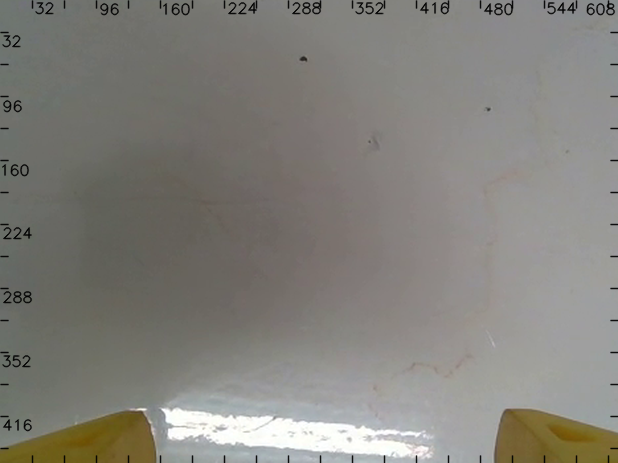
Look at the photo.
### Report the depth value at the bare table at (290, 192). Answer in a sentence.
Relative to the camera, the bare table at (290, 192) sits at a depth of 14 cm.

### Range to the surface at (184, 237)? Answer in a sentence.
In camera coordinates, the surface at (184, 237) has a depth of 13 cm.

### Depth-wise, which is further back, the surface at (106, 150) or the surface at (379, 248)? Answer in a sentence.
For the surface at (106, 150) versus the surface at (379, 248), the deeper object is the surface at (379, 248).

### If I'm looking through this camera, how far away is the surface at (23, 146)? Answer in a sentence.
The surface at (23, 146) is at a depth of 12 cm.

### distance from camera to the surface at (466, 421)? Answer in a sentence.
The z-distance from the camera to the surface at (466, 421) is 16 cm.

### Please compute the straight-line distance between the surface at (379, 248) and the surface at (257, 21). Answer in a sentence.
The distance of the surface at (379, 248) from the surface at (257, 21) is about 7 cm.

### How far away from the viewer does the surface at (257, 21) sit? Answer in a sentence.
The distance from the camera to the surface at (257, 21) is 13 cm.

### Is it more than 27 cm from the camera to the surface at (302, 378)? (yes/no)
No.

